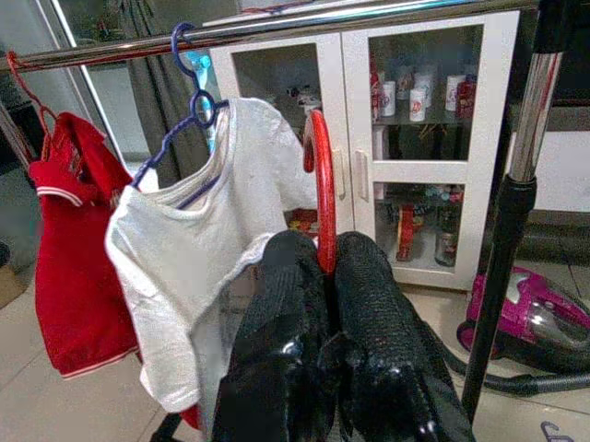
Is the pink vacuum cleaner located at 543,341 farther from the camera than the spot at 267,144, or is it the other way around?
the pink vacuum cleaner located at 543,341
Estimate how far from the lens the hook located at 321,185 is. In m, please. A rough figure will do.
The hook located at 321,185 sits about 0.09 m away.
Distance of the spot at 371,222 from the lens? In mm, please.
The spot at 371,222 sits about 1048 mm away.
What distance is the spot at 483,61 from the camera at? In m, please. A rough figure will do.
That's 0.76 m.
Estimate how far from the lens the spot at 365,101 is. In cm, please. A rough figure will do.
I'd estimate 89 cm.
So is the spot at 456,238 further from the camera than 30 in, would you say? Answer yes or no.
Yes.
